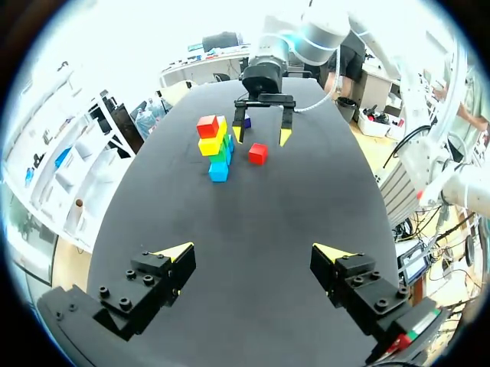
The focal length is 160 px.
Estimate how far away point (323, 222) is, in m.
0.253
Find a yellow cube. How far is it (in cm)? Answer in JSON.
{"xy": [210, 145], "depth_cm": 26.9}
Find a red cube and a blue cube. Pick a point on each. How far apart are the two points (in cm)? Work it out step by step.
Red cube: at (257, 153), depth ≈ 32.3 cm
Blue cube: at (218, 168), depth ≈ 31.0 cm
Difference across the image ≈ 8.3 cm
Depth difference = 32.3 - 31.0 = 1.3 cm
Straight-line distance = sqrt(difference across the image^2 + depth difference^2) = sqrt(8.3^2 + 1.3^2) = 8.4 cm
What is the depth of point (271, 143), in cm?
38.3
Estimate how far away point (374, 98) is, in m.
1.308
